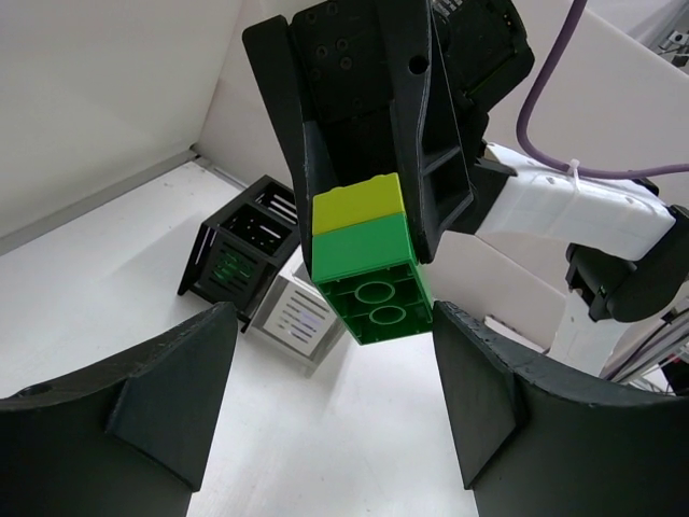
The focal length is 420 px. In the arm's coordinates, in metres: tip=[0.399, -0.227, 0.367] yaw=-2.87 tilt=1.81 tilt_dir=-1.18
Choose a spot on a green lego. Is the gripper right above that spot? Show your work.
Green lego: pixel (367, 275)
Going straight down, the gripper lands at: (331, 310)
Error right in the picture ≈ 0.003 m
Error up in the picture ≈ -0.005 m, after correcting for the viewing angle (in raw pixels, the point is above the landing spot)
Picture right, in the arm's axes = (cos(yaw), sin(yaw)) = (cos(-2.87), sin(-2.87)) = (-0.963, -0.268)
Picture up, in the arm's axes = (-sin(yaw), cos(yaw)) = (0.268, -0.963)
Move = error right · picture right + error up · picture up = 0.003 · (-0.963, -0.268) + (-0.005) · (0.268, -0.963) = (-0.004, 0.004) m
Goal = tip + move = (0.399, -0.227) + (-0.004, 0.004) = (0.395, -0.223) m
Distance to move = √((-0.004)² + 0.004²) = 0.006 m
Lined up (within 0.02 m)? 0.006 < 0.02, so yes
